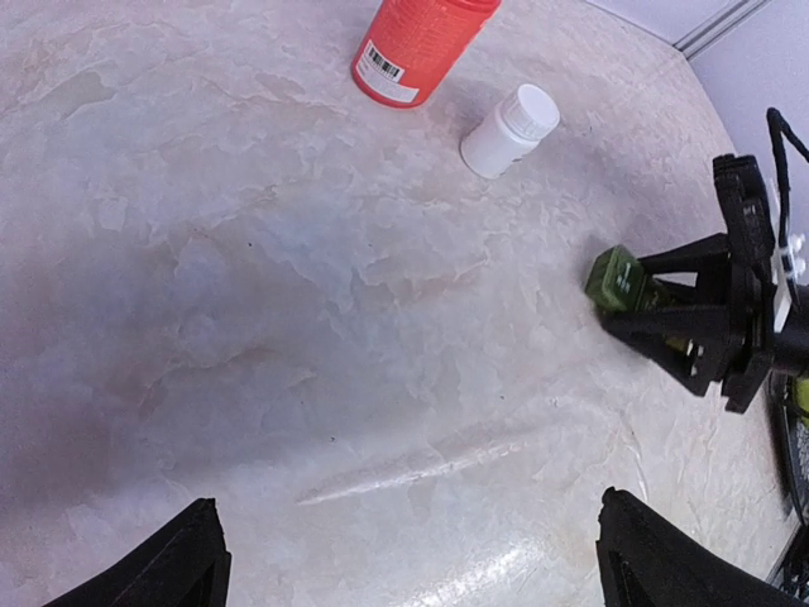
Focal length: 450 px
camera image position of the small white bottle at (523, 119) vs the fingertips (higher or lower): higher
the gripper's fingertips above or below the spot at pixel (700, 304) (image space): below
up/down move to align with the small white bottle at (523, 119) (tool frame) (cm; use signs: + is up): 7.9
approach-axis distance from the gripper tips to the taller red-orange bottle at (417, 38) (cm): 17.1
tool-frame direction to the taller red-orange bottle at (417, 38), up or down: up
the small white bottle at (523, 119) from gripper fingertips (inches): 7.8
